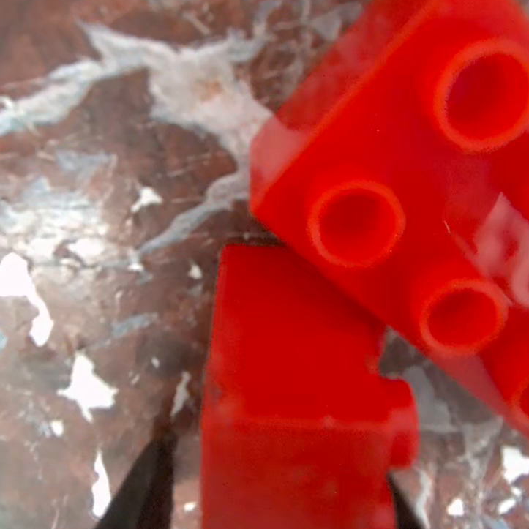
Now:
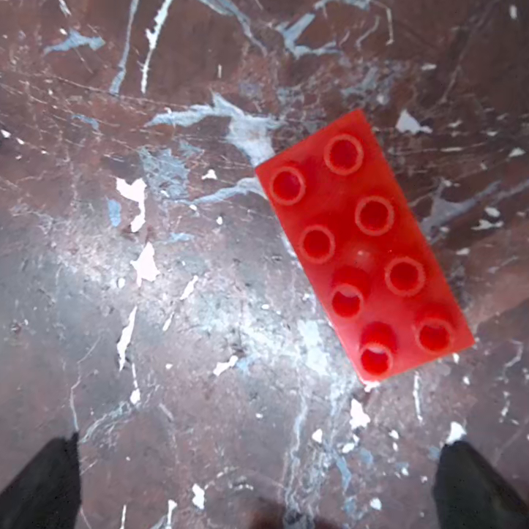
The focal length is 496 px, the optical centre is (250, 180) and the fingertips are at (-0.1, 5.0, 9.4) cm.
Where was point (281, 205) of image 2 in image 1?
[346, 268]
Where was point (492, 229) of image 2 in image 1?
out of view
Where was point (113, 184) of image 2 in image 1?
out of view
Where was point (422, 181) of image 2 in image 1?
out of view
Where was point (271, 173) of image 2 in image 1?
[310, 200]
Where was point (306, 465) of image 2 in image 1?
out of view
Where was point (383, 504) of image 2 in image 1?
out of view
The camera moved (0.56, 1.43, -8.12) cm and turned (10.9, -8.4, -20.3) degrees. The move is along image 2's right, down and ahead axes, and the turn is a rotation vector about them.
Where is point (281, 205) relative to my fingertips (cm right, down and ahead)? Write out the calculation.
Match in image 1: (346, 268)
Lens distortion: small
Without the rotation = (346, 268) rotated by (-10.9, 8.4, 20.3) degrees = (373, 418)
Shift in y = 418 − 205 = 213 px
Pixels from centre = 418 − 180 = 238 px
Depth = (focal length × move down − pixels from centre × move ahead) ÷ shift = (496 × 1.43 − 238 × (-8.12)) ÷ 213 = (709.28 − (-1932.56)) ÷ 213 = 2641.84 ÷ 213 = 12.4 cm
Right of the camera = (x − centre x) × depth ÷ focal length = (281 − 250) × 12.4 ÷ 496 = 0.8 cm
Down from the camera = (y − centre y) × depth ÷ focal length = (205 − 180) × 12.4 ÷ 496 = 0.6 cm
Offset = (right, down, depth) − fingertips = (0.8, 0.6, 12.4) − (-0.1, 5.0, 9.4) = (0.9, -4.4, 3.0) cm
Between the fingers? no
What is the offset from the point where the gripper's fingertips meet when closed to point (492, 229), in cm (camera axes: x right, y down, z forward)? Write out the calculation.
Match in image 1: out of view, so can't triangulate
Estimated depth ≈ 13.8 cm
Right of the camera = (x − centre x) × depth ÷ focal length = (492 − 250) × 13.8 ÷ 496 = 6.7 cm
Down from the camera = (y − centre y) × depth ÷ focal length = (229 − 180) × 13.8 ÷ 496 = 1.4 cm
Offset = (right, down, depth) − fingertips = (6.7, 1.4, 13.8) − (-0.1, 5.0, 9.4) = (6.8, -3.6, 4.4) cm
Between the fingers? no
